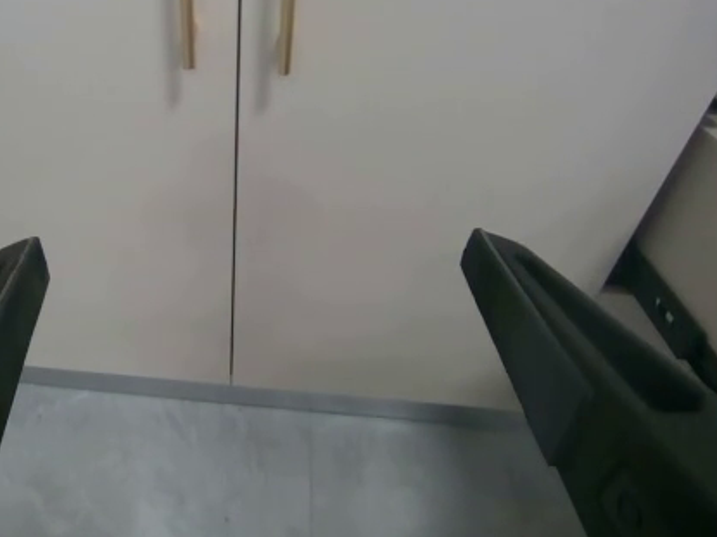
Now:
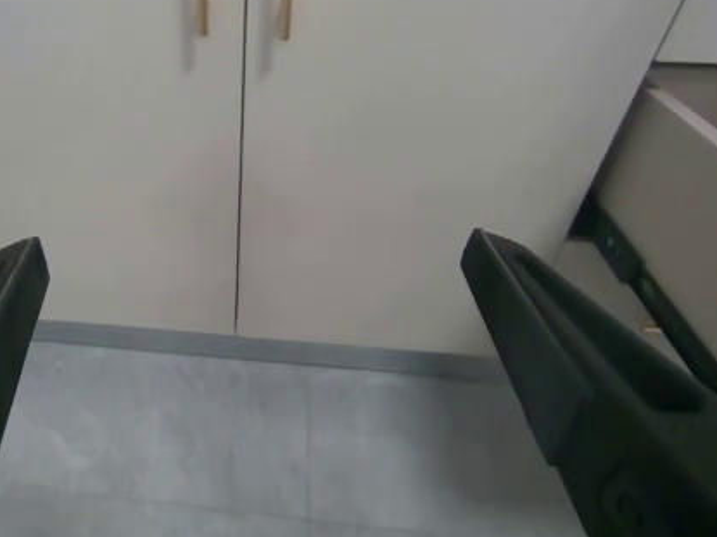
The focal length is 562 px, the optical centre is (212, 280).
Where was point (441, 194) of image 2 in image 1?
[462, 241]
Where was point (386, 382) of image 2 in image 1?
[395, 430]
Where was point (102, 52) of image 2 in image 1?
[75, 84]
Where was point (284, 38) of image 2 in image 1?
[284, 69]
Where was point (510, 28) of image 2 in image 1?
[549, 59]
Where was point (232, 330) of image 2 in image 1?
[227, 379]
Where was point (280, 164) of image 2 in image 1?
[280, 208]
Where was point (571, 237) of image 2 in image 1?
[610, 286]
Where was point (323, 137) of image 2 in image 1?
[329, 179]
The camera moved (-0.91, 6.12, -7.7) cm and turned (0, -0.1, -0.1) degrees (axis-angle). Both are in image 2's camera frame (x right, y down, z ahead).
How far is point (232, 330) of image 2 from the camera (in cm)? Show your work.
In image 1: (227, 379)
Lens distortion: small
Without the rotation = (227, 379) rotated by (0, 0.1, 0.1) degrees = (228, 379)
Shift in y = 379 - 330 = 49 px
Pixels from centre = 379 - 280 = 99 px
Depth = (focal length * move down - pixels from centre * move ahead) / shift = (562 * 6.12 - 99 * (-7.7)) / 49 = (3439.44 - (-762.3)) / 49 = 4201.74 / 49 = 85.7 cm
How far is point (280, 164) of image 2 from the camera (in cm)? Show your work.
In image 1: (280, 208)
Lens distortion: small
Without the rotation = (280, 208) rotated by (0, 0.1, 0.1) degrees = (281, 208)
Shift in y = 208 - 164 = 44 px
Pixels from centre = 208 - 280 = -72 px
Depth = (focal length * move down - pixels from centre * move ahead) / shift = (562 * 6.12 - (-72) * (-7.7)) / 44 = (3439.44 - 554.4) / 44 = 2885.04 / 44 = 65.6 cm
